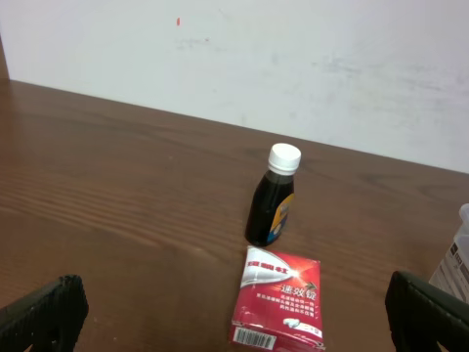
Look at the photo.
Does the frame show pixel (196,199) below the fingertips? No.
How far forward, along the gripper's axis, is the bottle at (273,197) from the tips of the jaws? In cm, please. I'd say 20.9 centimetres.
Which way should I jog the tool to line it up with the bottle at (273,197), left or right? Easy: right.
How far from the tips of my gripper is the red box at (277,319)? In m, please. Around 0.164 metres, I'd say.
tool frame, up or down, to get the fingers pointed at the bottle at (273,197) Shift down.
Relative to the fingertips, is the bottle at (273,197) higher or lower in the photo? In the photo, the bottle at (273,197) appears higher than the fingertips.
